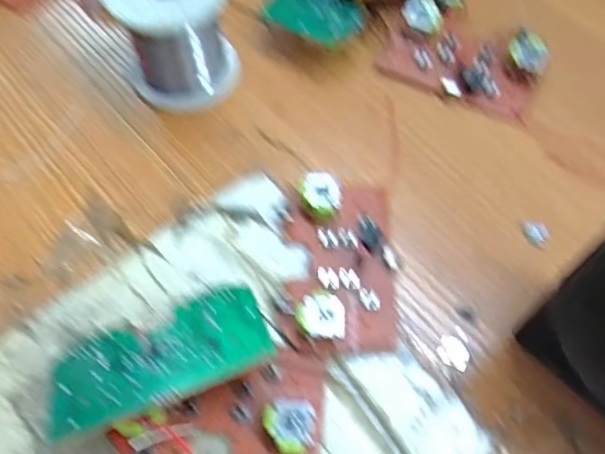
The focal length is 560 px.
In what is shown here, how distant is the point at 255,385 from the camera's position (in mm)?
245

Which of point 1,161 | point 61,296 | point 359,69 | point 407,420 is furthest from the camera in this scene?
point 359,69

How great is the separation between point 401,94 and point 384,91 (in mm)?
10

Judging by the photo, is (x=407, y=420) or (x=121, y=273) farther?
(x=121, y=273)

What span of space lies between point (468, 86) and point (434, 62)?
0.081 feet

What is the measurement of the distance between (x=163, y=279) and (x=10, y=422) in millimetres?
89

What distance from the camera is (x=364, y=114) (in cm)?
32.1

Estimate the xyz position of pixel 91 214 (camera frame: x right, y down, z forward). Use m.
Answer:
(-0.109, -0.006, 0.291)

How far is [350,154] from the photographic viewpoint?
0.308 metres

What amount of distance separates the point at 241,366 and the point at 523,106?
22.2cm

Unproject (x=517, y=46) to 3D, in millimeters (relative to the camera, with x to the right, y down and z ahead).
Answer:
(122, -103, 321)

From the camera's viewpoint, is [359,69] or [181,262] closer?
[181,262]

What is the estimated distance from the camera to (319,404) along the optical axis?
0.797 ft

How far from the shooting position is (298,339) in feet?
0.831

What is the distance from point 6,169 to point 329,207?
0.563 ft

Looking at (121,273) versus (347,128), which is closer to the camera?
(121,273)

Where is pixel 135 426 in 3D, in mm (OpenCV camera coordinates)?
(-68, 81, 228)

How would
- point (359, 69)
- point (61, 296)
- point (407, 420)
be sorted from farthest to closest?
point (359, 69)
point (61, 296)
point (407, 420)

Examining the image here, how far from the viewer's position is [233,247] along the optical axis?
0.284m

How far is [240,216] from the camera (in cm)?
29.0

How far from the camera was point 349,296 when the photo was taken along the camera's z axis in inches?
10.51

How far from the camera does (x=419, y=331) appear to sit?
0.861 ft

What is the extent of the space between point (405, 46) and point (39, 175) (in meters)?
0.221
